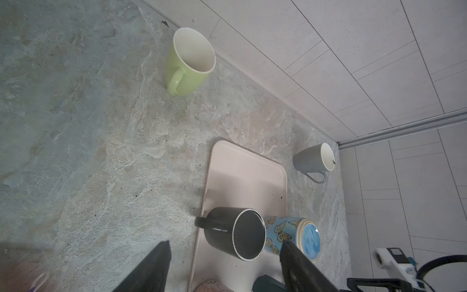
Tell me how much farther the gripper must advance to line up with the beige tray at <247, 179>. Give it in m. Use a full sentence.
Along where the gripper points, the separation between its tips and the beige tray at <247, 179> is 0.295 m.
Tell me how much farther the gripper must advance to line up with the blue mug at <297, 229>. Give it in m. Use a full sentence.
Along where the gripper points, the separation between its tips and the blue mug at <297, 229> is 0.174 m.
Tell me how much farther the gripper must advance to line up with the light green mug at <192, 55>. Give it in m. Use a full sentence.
Along where the gripper points, the separation between its tips and the light green mug at <192, 55> is 0.324 m.
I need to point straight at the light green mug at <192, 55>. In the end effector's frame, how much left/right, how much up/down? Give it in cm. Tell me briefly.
It's 6.4 cm left and 11.0 cm up.
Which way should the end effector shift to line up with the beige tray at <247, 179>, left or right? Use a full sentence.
The lateral correction needed for the beige tray at <247, 179> is to the right.
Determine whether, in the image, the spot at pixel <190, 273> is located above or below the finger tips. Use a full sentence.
The spot at pixel <190, 273> appears below the finger tips in the image.
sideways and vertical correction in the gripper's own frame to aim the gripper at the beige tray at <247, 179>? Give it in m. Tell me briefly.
Go 0.061 m right and 0.160 m down.
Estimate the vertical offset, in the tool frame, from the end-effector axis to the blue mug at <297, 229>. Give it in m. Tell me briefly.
The gripper should go 0.192 m down.
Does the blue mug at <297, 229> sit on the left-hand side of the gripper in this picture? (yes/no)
no
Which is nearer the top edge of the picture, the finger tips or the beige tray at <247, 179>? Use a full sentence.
The beige tray at <247, 179> is closer to the top edge than the finger tips.
